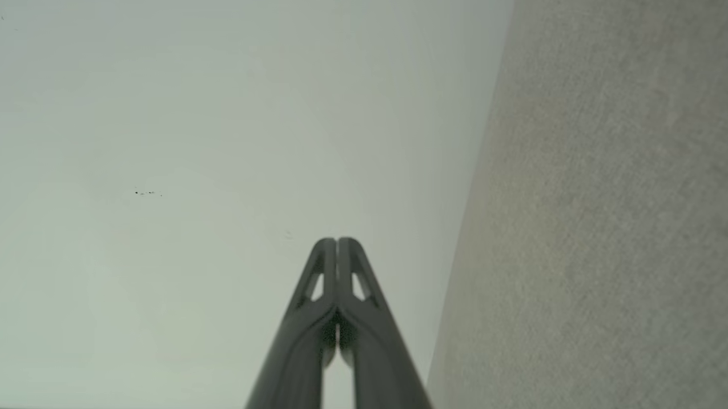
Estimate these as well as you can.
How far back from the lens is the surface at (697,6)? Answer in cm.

16.1 cm

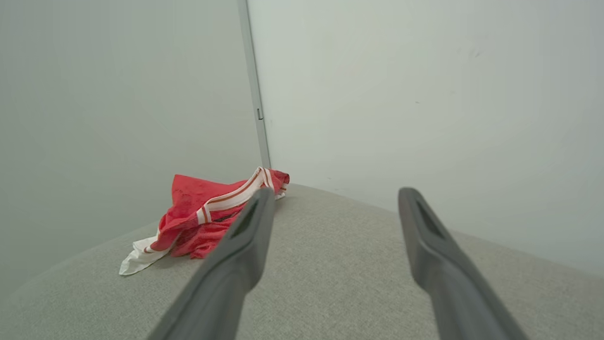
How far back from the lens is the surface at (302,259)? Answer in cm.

39.3 cm

